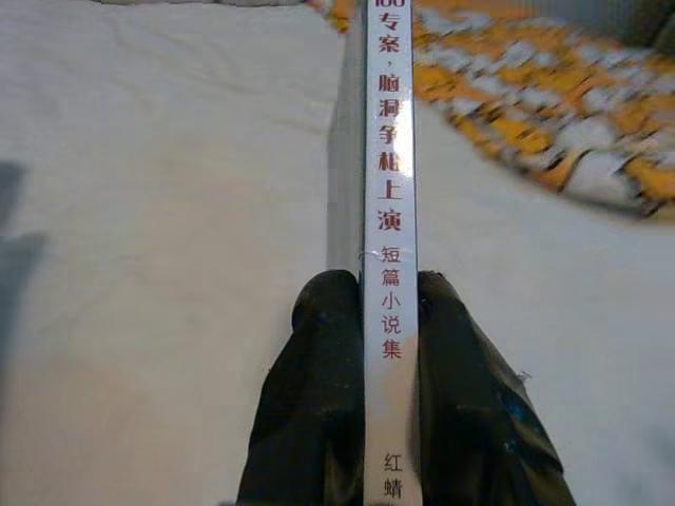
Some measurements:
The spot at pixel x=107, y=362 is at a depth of 28.7 centimetres.
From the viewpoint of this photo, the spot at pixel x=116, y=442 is 25.3 centimetres away.
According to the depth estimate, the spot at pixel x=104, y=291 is 32.9 centimetres from the camera.
